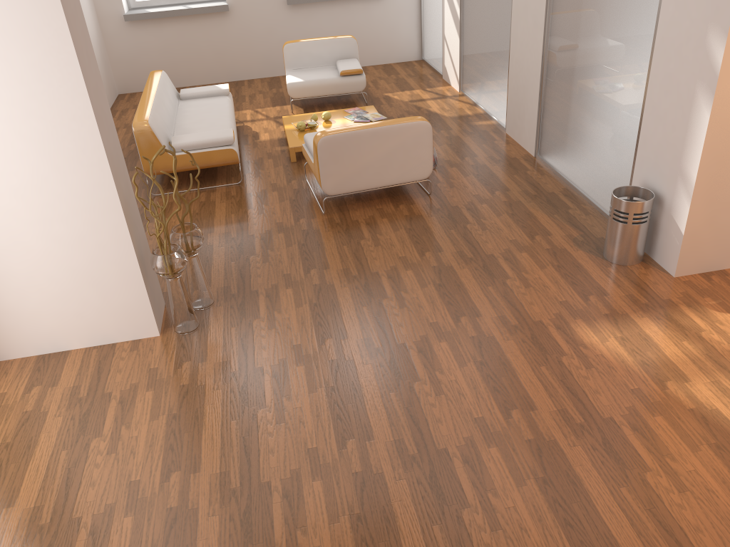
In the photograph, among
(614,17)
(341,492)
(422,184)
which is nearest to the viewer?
(341,492)

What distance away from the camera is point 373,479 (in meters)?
2.74

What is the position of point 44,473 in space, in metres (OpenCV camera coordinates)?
(-1.47, 0.92, 2.90)

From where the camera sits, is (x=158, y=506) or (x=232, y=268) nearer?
(x=158, y=506)

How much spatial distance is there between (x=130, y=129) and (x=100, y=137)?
4.49 metres

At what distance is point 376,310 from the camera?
12.6 feet

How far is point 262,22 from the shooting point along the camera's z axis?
8.53 m

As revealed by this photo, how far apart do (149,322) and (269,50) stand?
19.8 ft

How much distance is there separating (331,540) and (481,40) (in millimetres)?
5623

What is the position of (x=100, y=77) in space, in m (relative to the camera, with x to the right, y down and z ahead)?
(-1.38, -1.02, 3.28)

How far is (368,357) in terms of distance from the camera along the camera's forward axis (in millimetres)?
3458

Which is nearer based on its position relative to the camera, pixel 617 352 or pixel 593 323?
pixel 617 352

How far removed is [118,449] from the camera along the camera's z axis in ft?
9.83

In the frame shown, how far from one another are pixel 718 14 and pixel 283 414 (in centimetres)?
298

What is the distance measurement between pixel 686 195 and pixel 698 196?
0.23ft

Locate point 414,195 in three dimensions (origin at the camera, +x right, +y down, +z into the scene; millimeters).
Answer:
(408, -642, 5203)

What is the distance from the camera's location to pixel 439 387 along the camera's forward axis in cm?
322

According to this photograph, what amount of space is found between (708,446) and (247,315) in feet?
8.33

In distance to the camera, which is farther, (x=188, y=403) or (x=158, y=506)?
(x=188, y=403)

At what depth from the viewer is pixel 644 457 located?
2744 millimetres

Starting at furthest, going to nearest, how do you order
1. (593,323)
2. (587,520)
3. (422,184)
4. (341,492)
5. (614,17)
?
(422,184) > (614,17) > (593,323) > (341,492) > (587,520)

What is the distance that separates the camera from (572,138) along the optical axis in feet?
16.4

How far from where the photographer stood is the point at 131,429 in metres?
3.10
